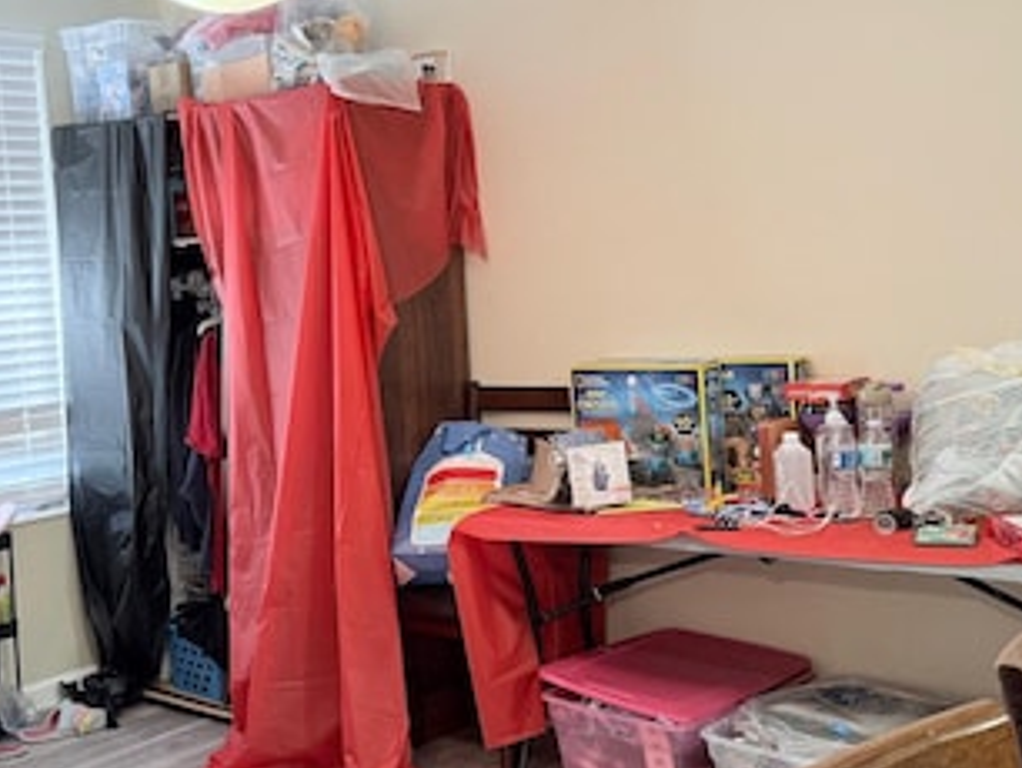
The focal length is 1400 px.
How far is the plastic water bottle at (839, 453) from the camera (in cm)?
314.6
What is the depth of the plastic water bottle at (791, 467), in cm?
320.6
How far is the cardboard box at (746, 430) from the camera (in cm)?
346.5
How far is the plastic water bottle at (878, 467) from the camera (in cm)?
311.7
